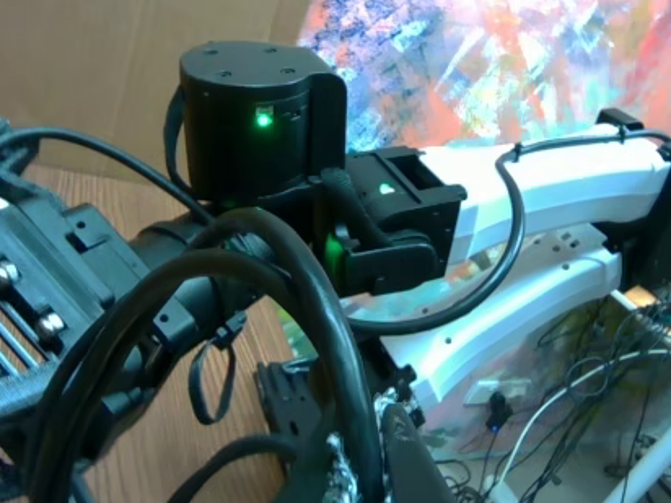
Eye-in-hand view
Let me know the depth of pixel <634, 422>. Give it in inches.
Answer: Maybe 53.4 inches.
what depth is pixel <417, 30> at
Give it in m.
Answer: Maybe 0.861 meters.
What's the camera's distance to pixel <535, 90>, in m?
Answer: Somewhere near 1.005 meters.
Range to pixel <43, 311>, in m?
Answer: Pixel <43, 311> sits about 0.166 meters away.
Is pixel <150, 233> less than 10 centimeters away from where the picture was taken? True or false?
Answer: False.
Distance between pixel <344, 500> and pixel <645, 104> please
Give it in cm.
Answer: Around 131.4 centimeters.
